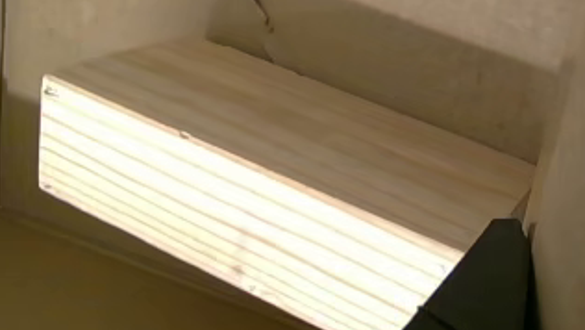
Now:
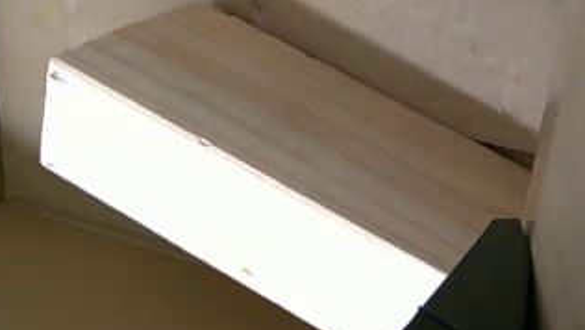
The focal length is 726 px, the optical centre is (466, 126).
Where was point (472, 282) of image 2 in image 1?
on the gripper
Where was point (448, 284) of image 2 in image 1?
on the gripper
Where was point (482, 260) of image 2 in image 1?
on the gripper
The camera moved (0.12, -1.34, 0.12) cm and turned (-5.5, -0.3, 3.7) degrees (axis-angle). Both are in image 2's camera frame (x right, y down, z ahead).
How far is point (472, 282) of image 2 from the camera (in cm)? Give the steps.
Match in image 1: it moves with the camera, so can't triangulate
Depth ≈ 8.1 cm
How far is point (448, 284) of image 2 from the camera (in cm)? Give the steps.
Match in image 1: it moves with the camera, so can't triangulate
Depth ≈ 8.1 cm
